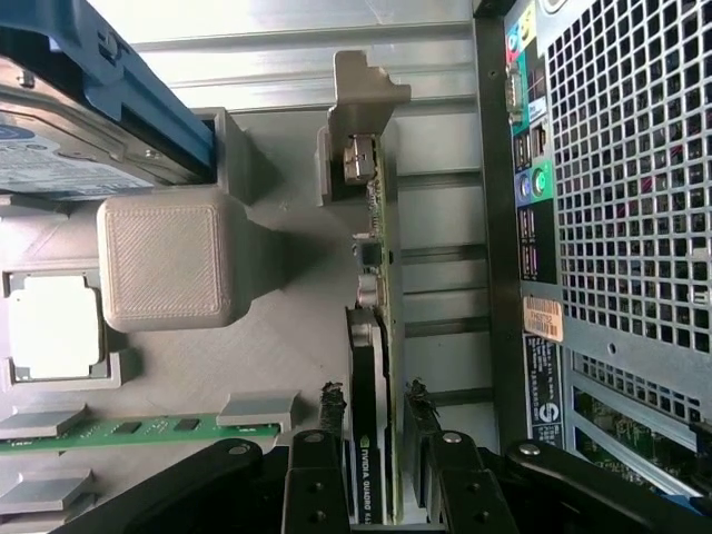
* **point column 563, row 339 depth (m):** 0.182
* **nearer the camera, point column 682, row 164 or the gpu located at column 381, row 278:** point column 682, row 164
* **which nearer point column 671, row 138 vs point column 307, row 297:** point column 671, row 138
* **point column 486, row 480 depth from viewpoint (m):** 0.085
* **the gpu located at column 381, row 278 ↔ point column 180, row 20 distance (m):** 0.186
